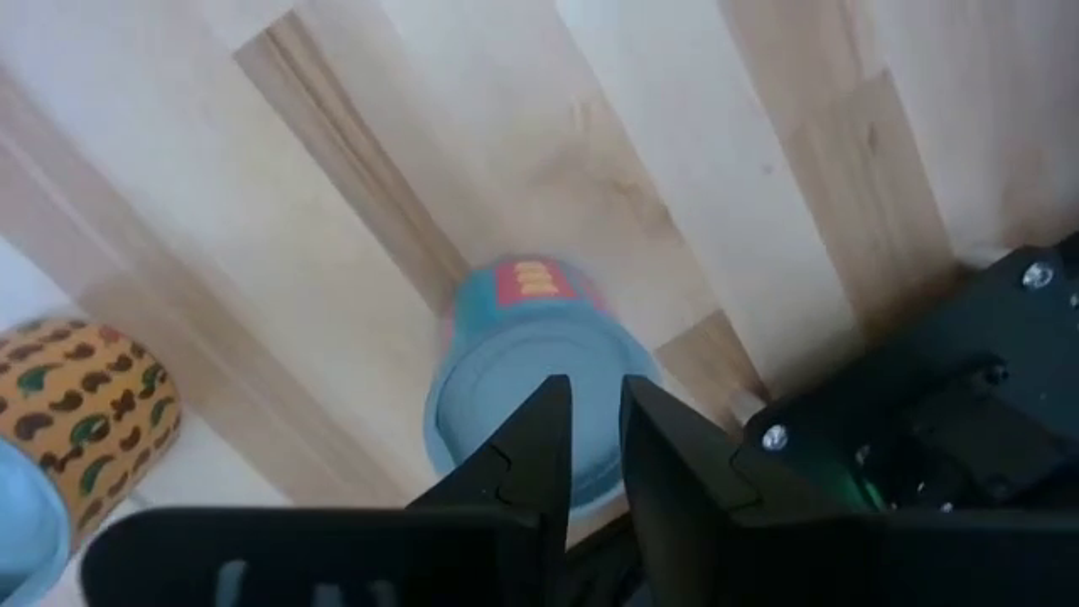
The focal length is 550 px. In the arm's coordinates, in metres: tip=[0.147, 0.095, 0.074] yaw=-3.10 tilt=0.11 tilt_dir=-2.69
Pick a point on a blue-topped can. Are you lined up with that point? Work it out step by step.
Blue-topped can: at (503, 378)
Spot straight below the gripper: (572, 337)
Gap right in the picture ≈ -0.018 m
Gap up in the picture ≈ -0.011 m
Picture right, in the arm's axes = (cos(yaw), sin(yaw)) = (cos(-3.10), sin(-3.10)) = (-0.999, -0.042)
Picture up, in the arm's axes = (-sin(yaw), cos(yaw)) = (0.042, -0.999)
Move = gap right × picture right + gap up × picture up = -0.018 × (-0.999, -0.042) + (-0.011) × (0.042, -0.999) = (0.018, 0.012) m
Target = tip + move = (0.147, 0.095) + (0.018, 0.012) = (0.165, 0.107) m
Length of the move = √(0.018² + 0.012²) = 0.022 m
Lined up (within 0.02 m)? 0.022 ≥ 0.02, so no
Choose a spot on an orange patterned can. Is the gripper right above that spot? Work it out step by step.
Orange patterned can: at (76, 420)
Spot straight below the gripper: (572, 337)
Gap right in the picture ≈ -0.133 m
Gap up in the picture ≈ -0.022 m
Picture right, in the arm's axes = (cos(yaw), sin(yaw)) = (cos(-3.10), sin(-3.10)) = (-0.999, -0.042)
Picture up, in the arm's axes = (-sin(yaw), cos(yaw)) = (0.042, -0.999)
Move = gap right × picture right + gap up × picture up = -0.133 × (-0.999, -0.042) + (-0.022) × (0.042, -0.999) = (0.132, 0.028) m
Target = tip + move = (0.147, 0.095) + (0.132, 0.028) = (0.279, 0.123) m
Length of the move = √(0.132² + 0.028²) = 0.135 m
Lined up (within 0.02 m)? 0.135 ≥ 0.02, so no
